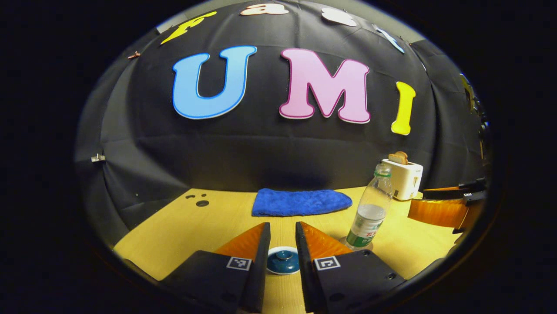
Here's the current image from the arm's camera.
> Camera-to-folded blue towel located at (300, 202) range?
roughly 466mm
> Estimate depth: point (302, 116).
roughly 432mm
> Compute the depth of point (374, 129) in camera coordinates.
roughly 454mm
> how about the table located at (182, 231), is it farther than 100mm from the camera
(Y/N)
Y
> In this picture, how far from the camera is point (321, 160)?
roughly 501mm
> Depth reading at point (200, 214)?
roughly 377mm
